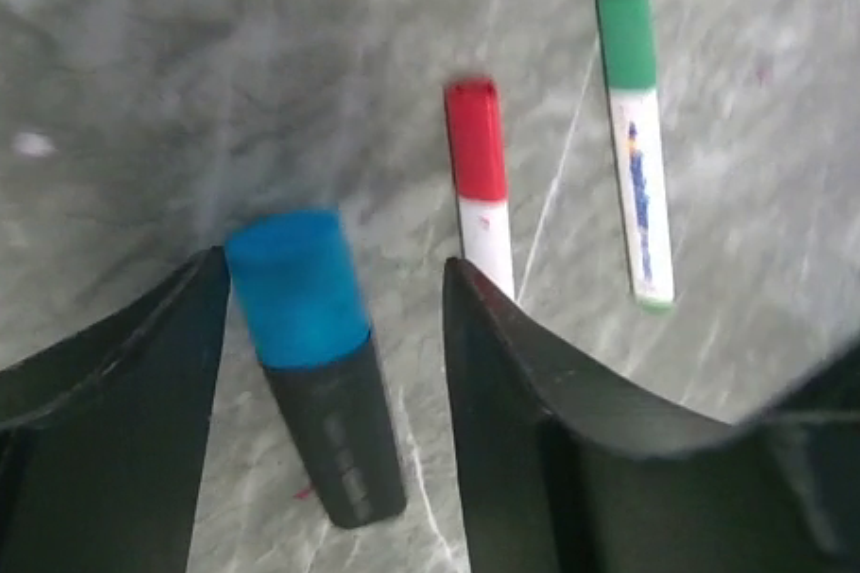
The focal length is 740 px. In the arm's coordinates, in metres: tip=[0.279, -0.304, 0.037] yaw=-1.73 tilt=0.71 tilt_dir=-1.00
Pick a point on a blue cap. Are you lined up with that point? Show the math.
Blue cap: at (290, 260)
Going straight down, the gripper lands at: (314, 252)
Error right in the picture ≈ -0.005 m
Error up in the picture ≈ -0.001 m
Picture right, in the arm's axes = (cos(yaw), sin(yaw)) = (cos(-1.73), sin(-1.73)) = (-0.159, -0.987)
Picture up, in the arm's axes = (-sin(yaw), cos(yaw)) = (0.987, -0.159)
Move = error right × picture right + error up × picture up = -0.005 × (-0.159, -0.987) + (-0.001) × (0.987, -0.159) = (0.000, 0.005) m
Goal = tip + move = (0.279, -0.304) + (0.000, 0.005) = (0.279, -0.299) m
Length of the move = √(0.000² + 0.005²) = 0.005 m
Lined up (within 0.02 m)? 0.005 < 0.02, so yes
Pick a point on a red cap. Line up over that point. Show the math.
Red cap: at (471, 99)
Going straight down, the gripper lands at: (314, 252)
Error right in the picture ≈ 0.046 m
Error up in the picture ≈ 0.024 m
Picture right, in the arm's axes = (cos(yaw), sin(yaw)) = (cos(-1.73), sin(-1.73)) = (-0.159, -0.987)
Picture up, in the arm's axes = (-sin(yaw), cos(yaw)) = (0.987, -0.159)
Move = error right × picture right + error up × picture up = 0.046 × (-0.159, -0.987) + 0.024 × (0.987, -0.159) = (0.016, -0.049) m
Goal = tip + move = (0.279, -0.304) + (0.016, -0.049) = (0.295, -0.353) m
Length of the move = √(0.016² + (-0.049)²) = 0.052 m
Lined up before moving (within 0.02 m)? 0.052 ≥ 0.02, so no
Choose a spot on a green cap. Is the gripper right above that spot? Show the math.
Green cap: at (622, 0)
Going straight down, the gripper lands at: (314, 252)
Error right in the picture ≈ 0.094 m
Error up in the picture ≈ 0.043 m
Picture right, in the arm's axes = (cos(yaw), sin(yaw)) = (cos(-1.73), sin(-1.73)) = (-0.159, -0.987)
Picture up, in the arm's axes = (-sin(yaw), cos(yaw)) = (0.987, -0.159)
Move = error right × picture right + error up × picture up = 0.094 × (-0.159, -0.987) + 0.043 × (0.987, -0.159) = (0.027, -0.100) m
Goal = tip + move = (0.279, -0.304) + (0.027, -0.100) = (0.306, -0.404) m
Length of the move = √(0.027² + (-0.100)²) = 0.104 m
Lined up (within 0.02 m)? 0.104 ≥ 0.02, so no
